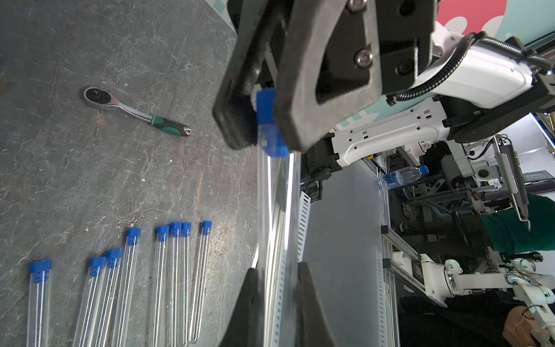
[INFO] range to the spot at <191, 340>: 12.2 inches
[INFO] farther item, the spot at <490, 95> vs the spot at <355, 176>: The spot at <355, 176>
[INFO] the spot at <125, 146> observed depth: 12.6 inches
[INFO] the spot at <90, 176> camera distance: 11.2 inches
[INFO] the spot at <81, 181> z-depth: 10.8 inches
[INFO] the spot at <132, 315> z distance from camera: 10.8 inches
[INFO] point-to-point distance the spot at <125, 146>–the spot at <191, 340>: 11.3 inches
